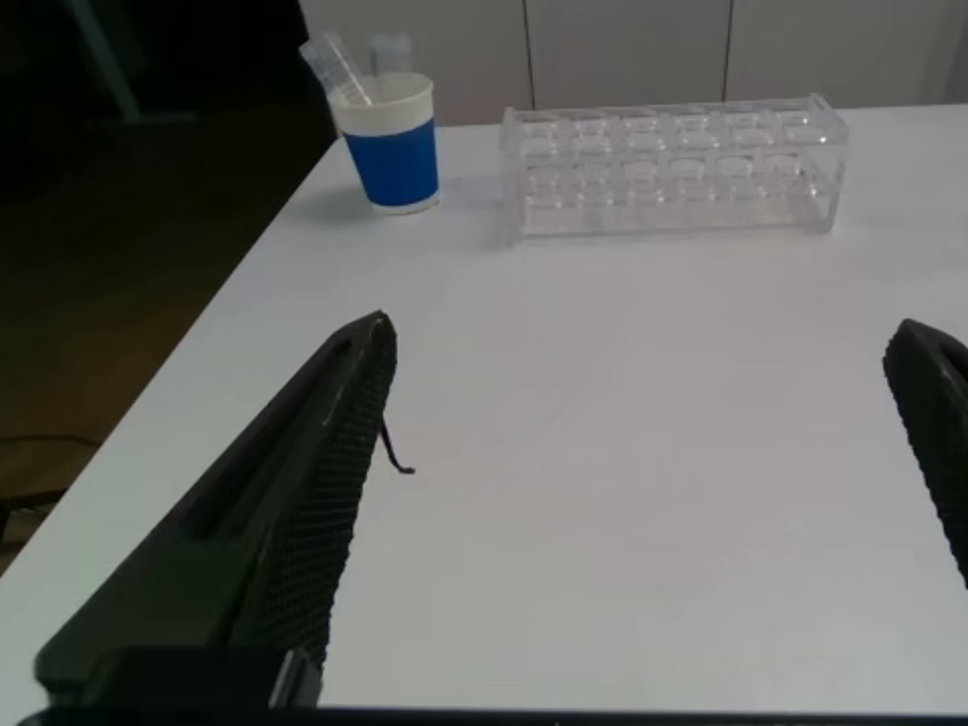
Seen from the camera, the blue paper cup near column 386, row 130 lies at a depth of 47.6 cm.
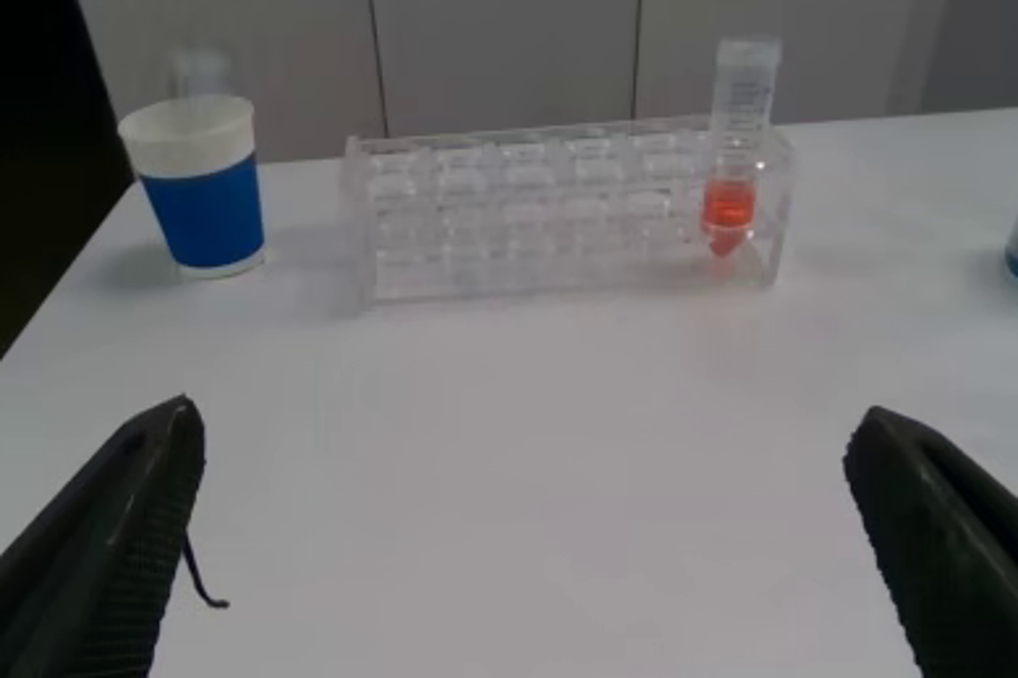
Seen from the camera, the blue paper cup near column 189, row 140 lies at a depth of 46.7 cm.
